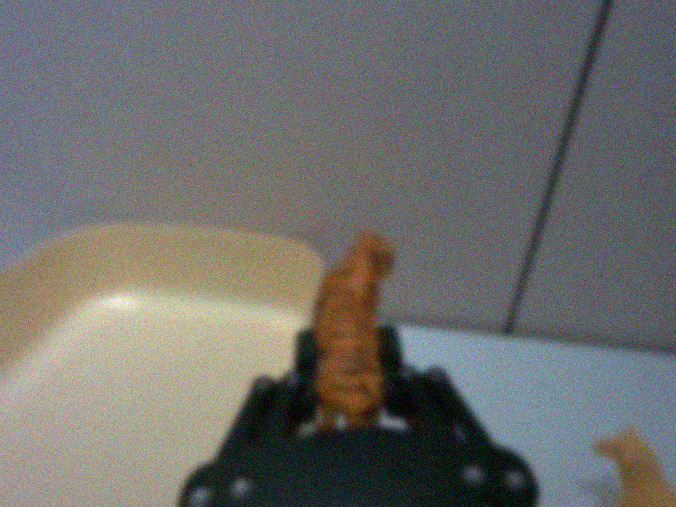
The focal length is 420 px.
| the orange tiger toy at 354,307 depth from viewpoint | 6.4 inches |
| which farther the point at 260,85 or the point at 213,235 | the point at 213,235 |
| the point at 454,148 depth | 12.0 inches |
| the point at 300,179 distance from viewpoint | 13.4 inches |
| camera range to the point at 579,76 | 10.4 inches |
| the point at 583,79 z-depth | 10.4 inches |
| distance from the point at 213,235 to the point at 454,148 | 8.7 inches |
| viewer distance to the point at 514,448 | 11.7 inches |
